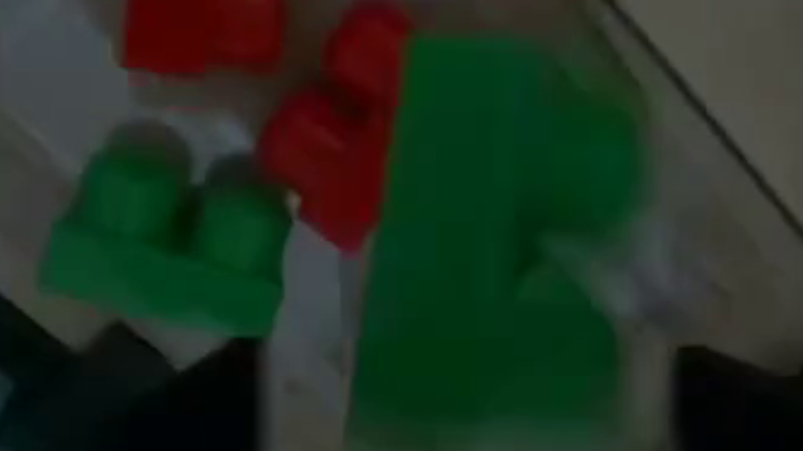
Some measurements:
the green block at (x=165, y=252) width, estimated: 3.5 cm.
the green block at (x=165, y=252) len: 5.6 cm.
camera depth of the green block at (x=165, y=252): 20.0 cm.
